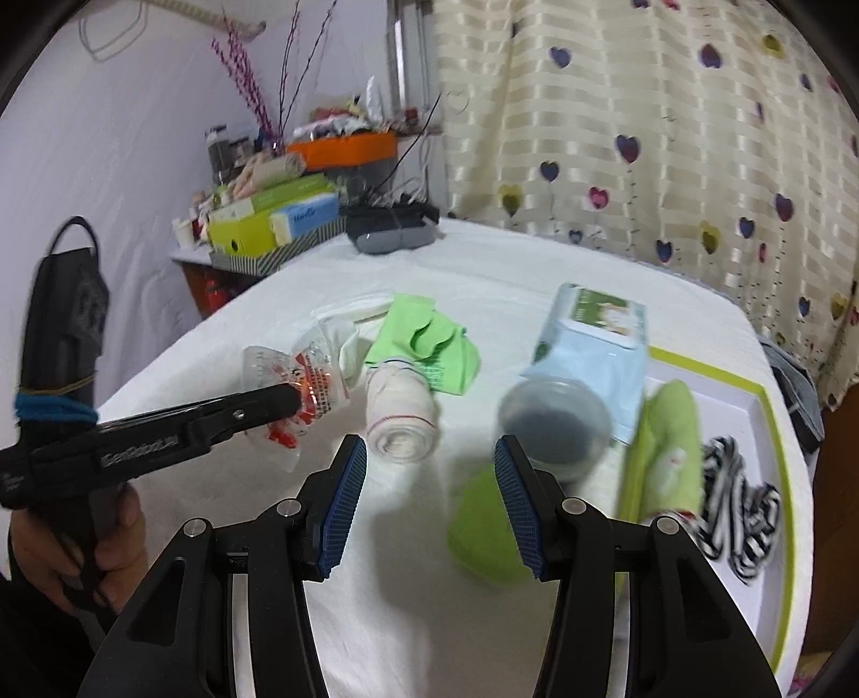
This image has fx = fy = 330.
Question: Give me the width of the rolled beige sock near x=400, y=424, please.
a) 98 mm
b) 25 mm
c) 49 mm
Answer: c)

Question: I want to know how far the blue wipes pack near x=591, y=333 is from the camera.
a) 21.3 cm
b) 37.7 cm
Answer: a)

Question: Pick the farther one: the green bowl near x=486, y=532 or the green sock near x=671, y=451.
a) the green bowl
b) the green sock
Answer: b)

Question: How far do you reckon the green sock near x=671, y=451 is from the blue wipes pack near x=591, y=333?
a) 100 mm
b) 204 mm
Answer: a)

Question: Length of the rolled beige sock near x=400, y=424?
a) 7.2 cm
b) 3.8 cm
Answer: a)

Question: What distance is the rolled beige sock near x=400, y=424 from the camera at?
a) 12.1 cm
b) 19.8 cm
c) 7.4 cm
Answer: b)

